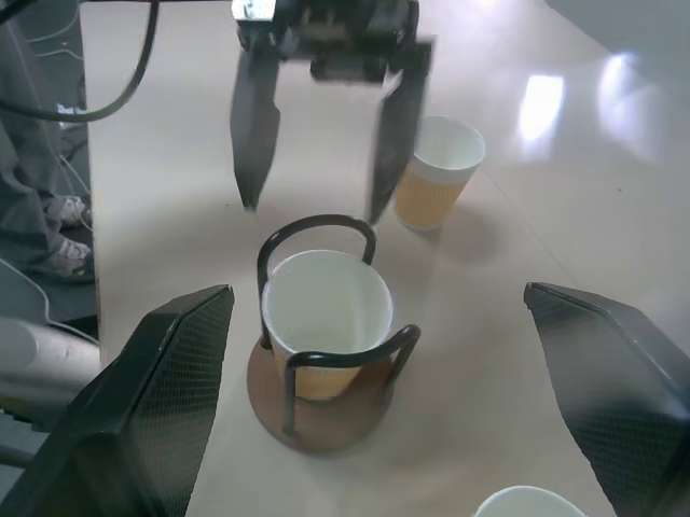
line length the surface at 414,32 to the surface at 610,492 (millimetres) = 168
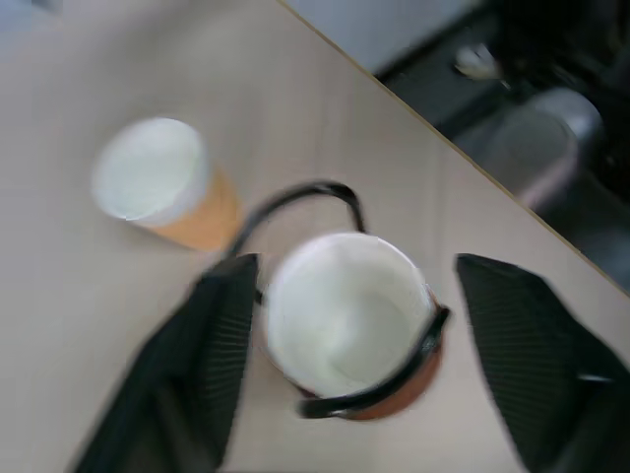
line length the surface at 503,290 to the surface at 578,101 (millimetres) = 413
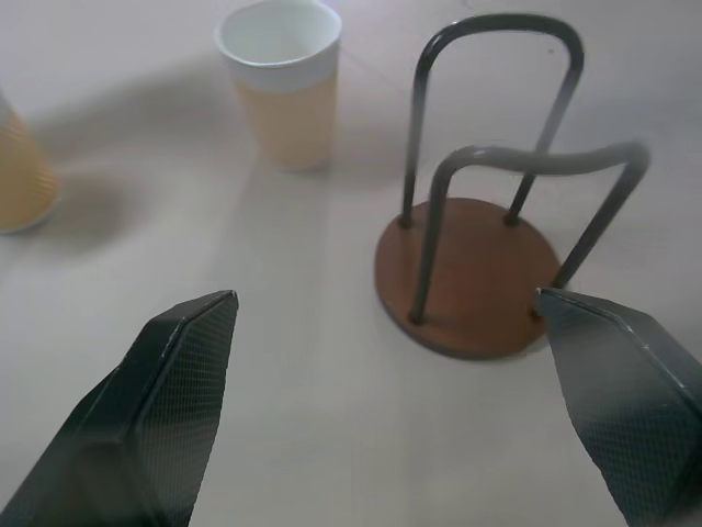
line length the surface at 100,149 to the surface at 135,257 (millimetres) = 113
